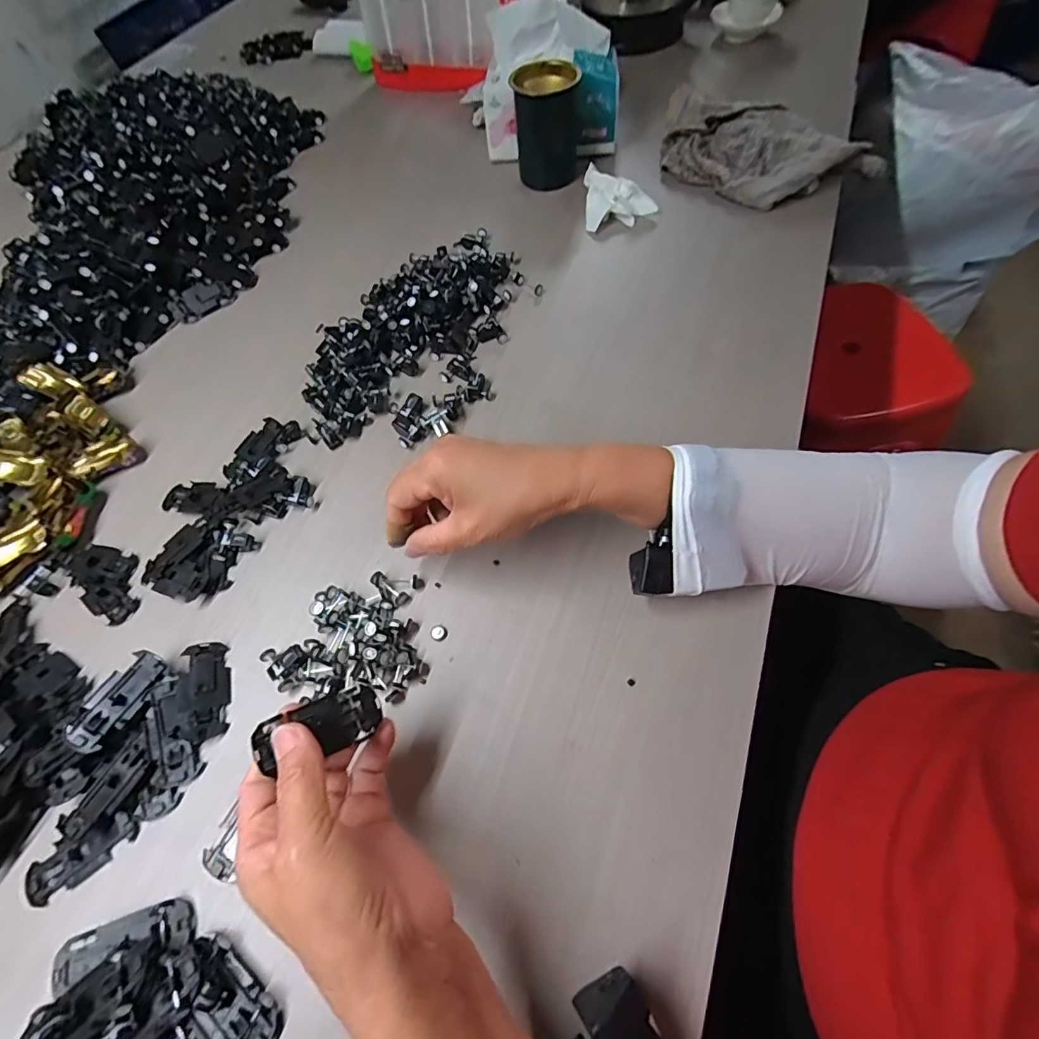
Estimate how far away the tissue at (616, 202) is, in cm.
56.9
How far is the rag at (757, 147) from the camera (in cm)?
55.8
